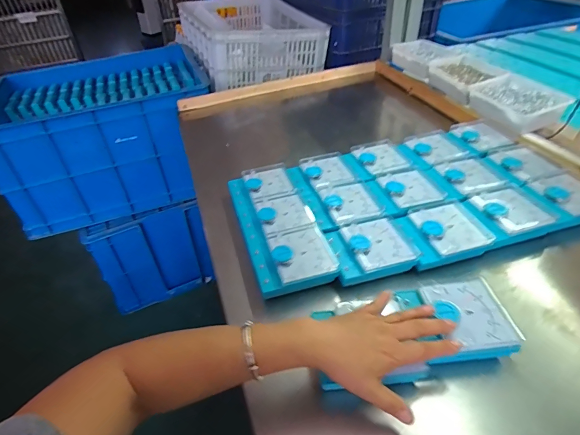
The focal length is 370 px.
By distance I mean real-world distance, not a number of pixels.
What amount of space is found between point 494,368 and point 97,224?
47.21 inches

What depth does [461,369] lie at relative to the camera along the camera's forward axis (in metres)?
0.44

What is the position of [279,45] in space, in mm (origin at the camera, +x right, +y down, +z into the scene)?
(-38, -560, 1199)

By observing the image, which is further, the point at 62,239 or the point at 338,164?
the point at 62,239

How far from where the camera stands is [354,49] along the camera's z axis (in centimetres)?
125.5

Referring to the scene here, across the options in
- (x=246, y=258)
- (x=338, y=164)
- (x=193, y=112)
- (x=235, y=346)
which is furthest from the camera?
(x=193, y=112)

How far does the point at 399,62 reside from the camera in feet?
3.57

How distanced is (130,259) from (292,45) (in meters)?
0.94

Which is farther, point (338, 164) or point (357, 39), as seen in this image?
point (357, 39)

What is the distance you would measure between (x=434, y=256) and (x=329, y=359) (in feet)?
0.80

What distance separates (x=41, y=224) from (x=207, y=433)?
0.86 meters

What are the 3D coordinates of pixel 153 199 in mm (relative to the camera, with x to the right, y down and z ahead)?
(-481, -65, 1263)

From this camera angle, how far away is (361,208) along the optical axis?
0.63m

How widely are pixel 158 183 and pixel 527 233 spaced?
1064 millimetres

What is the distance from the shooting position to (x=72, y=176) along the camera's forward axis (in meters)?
1.11

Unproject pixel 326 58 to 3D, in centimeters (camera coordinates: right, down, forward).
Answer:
(12.2, -54.5, 126.9)

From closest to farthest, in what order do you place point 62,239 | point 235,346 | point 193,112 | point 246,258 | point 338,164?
point 235,346, point 246,258, point 338,164, point 193,112, point 62,239

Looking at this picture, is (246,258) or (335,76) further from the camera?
(335,76)

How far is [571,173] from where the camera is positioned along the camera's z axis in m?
0.66

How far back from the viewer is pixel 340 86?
119.2 centimetres

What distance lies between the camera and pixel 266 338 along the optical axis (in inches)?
14.86

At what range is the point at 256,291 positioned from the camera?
0.54 metres

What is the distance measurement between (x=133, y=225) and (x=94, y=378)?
1029 millimetres
